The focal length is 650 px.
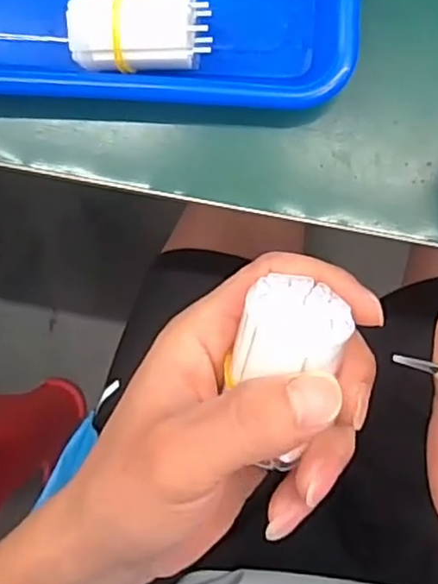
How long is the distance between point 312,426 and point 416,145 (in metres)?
0.17

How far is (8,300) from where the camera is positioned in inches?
42.39

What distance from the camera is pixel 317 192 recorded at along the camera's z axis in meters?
0.32

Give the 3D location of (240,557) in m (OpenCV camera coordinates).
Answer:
(0.014, 0.161, 0.444)

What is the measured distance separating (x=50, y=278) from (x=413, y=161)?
0.85m

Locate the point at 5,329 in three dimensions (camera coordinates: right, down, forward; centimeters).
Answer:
(-33.8, 5.2, 107.5)

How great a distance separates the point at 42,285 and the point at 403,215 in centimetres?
84.5

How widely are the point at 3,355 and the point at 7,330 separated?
3.8 centimetres

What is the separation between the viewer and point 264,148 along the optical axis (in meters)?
0.33

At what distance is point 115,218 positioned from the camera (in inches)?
41.91

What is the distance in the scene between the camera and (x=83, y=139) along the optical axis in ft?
1.08

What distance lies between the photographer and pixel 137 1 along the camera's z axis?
276 mm

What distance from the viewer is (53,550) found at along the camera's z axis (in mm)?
257

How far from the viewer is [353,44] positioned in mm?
289

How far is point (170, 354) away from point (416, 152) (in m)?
0.17

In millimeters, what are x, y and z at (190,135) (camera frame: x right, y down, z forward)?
(-15, -81, 326)

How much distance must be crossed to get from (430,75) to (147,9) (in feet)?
0.49

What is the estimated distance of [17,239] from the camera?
1.06 m
